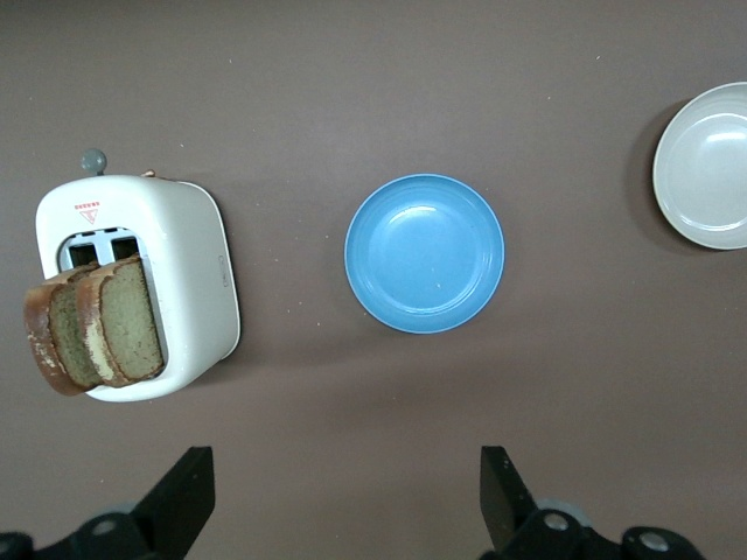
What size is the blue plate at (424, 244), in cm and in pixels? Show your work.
Actual size ≈ 19.8 cm
Endpoints: (424, 174), (424, 333)
Size in pixels = 333 − 174 = 159 px
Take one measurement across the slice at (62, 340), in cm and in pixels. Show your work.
Actual size ≈ 10.2 cm
Endpoints: (60, 274), (64, 393)
Size in pixels = √((64 − 60)² + (393 − 274)²) = 119 px
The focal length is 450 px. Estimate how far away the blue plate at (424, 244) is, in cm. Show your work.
Depth = focal length × actual size / size in pixels = 450 × 19.8 / 159 = 56.0 cm
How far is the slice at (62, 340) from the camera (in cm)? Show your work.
Depth = focal length × actual size / size in pixels = 450 × 10.2 / 119 = 38.6 cm
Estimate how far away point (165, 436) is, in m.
0.621
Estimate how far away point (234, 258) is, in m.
0.587
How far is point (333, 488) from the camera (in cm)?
62.9
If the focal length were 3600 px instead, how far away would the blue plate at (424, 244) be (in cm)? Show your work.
Depth = focal length × actual size / size in pixels = 3600 × 19.8 / 159 = 448.3 cm
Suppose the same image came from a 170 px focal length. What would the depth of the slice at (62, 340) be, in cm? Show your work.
Depth = focal length × actual size / size in pixels = 170 × 10.2 / 119 = 14.6 cm
